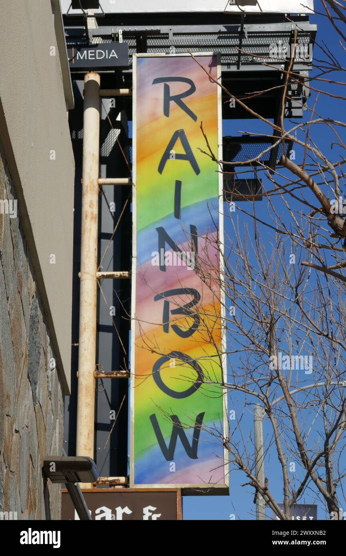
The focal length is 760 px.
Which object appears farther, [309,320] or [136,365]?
[136,365]

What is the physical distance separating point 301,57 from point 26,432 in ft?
47.8

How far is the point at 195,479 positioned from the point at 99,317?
4.84 m

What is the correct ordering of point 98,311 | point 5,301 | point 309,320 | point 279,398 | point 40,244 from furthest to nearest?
point 98,311
point 279,398
point 309,320
point 40,244
point 5,301

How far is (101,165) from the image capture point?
61.7 feet

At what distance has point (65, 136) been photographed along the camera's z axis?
7.80 metres

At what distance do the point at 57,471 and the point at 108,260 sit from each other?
467 inches

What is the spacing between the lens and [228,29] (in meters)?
18.4

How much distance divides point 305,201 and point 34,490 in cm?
295

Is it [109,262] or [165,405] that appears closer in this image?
[165,405]

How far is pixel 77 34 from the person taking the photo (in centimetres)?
1859

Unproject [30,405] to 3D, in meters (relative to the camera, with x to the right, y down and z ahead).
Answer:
(-1.01, 0.90, 5.35)

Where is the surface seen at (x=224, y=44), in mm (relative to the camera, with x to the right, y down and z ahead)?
(1258, -5678, 18375)

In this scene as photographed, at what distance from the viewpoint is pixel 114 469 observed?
52.7ft

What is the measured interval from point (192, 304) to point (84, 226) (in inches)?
140

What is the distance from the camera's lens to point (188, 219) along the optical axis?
15.7 meters

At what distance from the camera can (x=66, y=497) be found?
1163cm

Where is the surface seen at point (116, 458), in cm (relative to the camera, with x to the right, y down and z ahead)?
(-122, 387, 1623)

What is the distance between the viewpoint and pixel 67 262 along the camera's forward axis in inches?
309

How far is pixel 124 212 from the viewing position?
18.5m

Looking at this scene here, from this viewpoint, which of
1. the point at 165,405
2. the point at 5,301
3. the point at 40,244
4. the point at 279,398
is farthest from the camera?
the point at 165,405

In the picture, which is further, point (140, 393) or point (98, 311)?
point (98, 311)
